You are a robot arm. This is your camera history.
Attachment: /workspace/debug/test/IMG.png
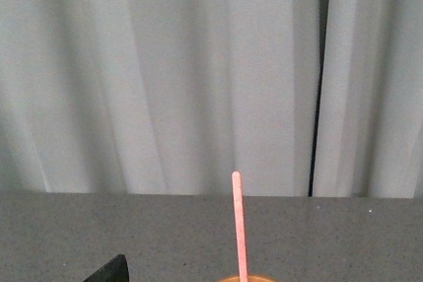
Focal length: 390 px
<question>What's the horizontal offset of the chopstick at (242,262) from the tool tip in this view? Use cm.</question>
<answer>left 1.5 centimetres</answer>
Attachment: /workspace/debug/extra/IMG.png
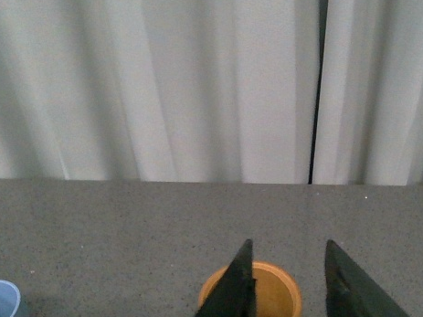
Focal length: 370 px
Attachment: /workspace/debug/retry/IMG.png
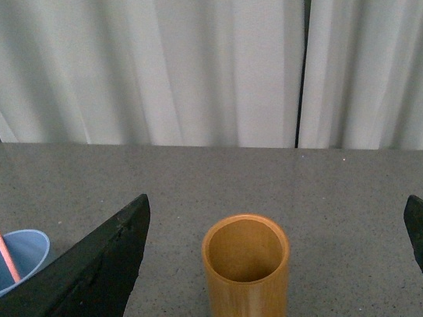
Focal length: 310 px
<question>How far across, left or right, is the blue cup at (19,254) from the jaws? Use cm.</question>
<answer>left 25.5 centimetres</answer>
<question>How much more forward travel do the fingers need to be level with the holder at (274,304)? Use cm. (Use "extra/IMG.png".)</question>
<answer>roughly 14.2 centimetres</answer>
